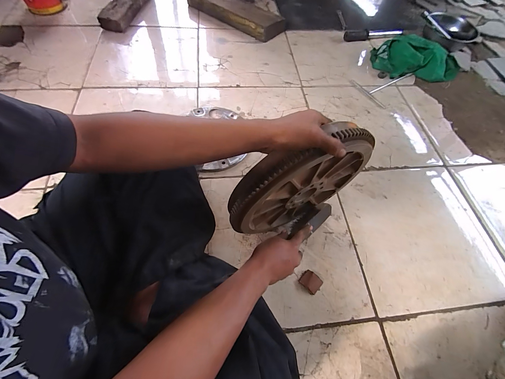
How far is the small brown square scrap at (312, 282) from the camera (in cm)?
54.8
